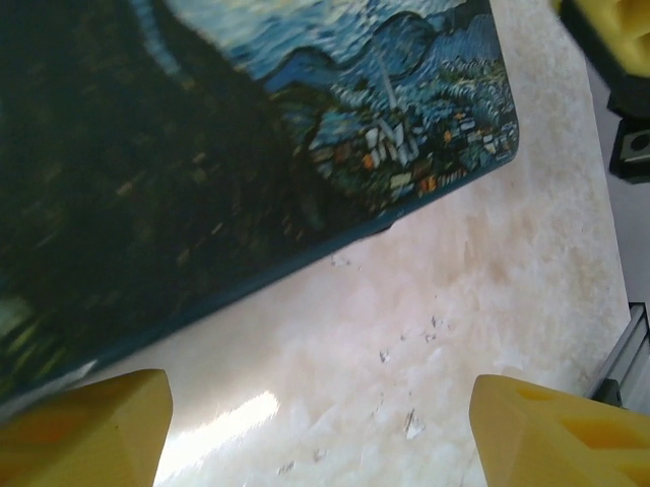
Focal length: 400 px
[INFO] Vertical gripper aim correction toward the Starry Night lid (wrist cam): up
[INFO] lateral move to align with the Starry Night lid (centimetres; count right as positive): -1.9
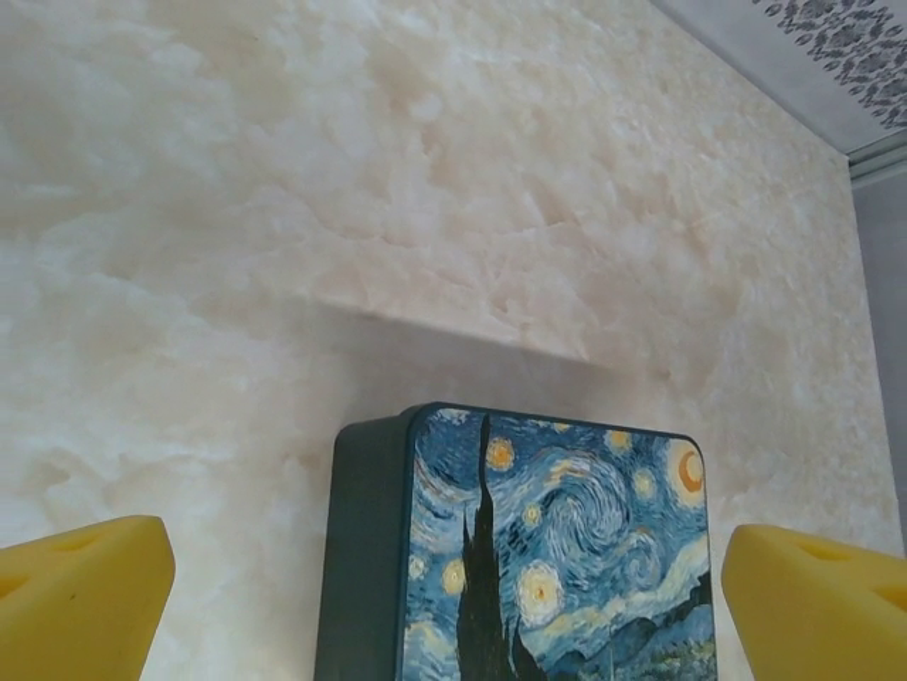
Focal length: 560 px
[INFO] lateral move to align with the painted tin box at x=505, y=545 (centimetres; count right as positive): 2.1
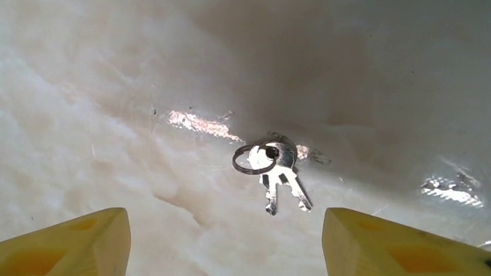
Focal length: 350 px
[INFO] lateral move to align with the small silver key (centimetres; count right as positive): 2.1
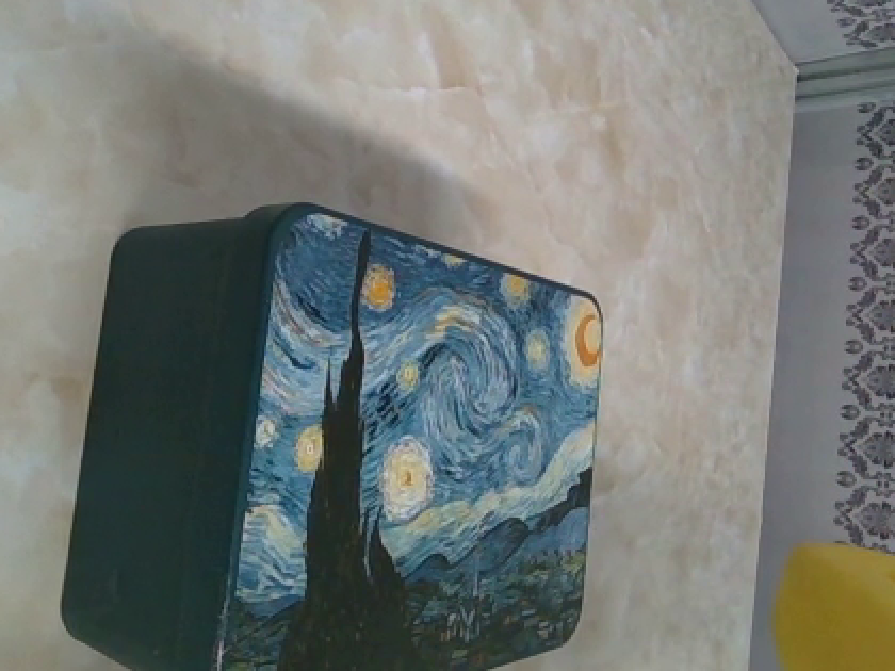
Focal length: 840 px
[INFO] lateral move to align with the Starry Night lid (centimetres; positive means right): 1.8
